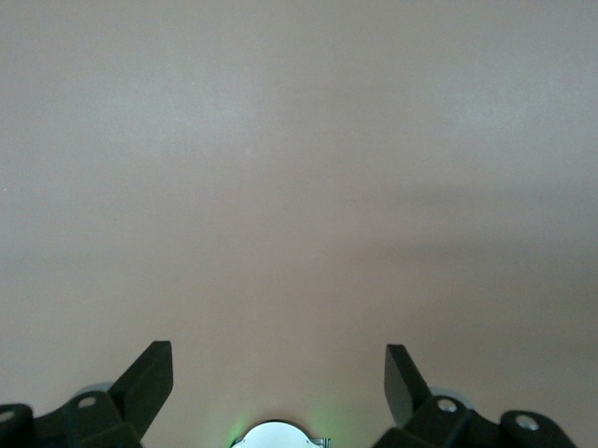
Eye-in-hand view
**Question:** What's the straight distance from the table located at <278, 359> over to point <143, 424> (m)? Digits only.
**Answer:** 0.591

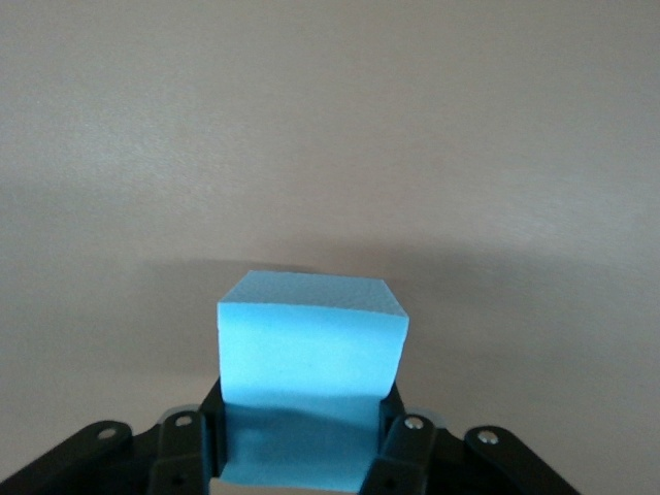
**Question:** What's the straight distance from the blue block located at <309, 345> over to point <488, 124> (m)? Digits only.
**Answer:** 0.173

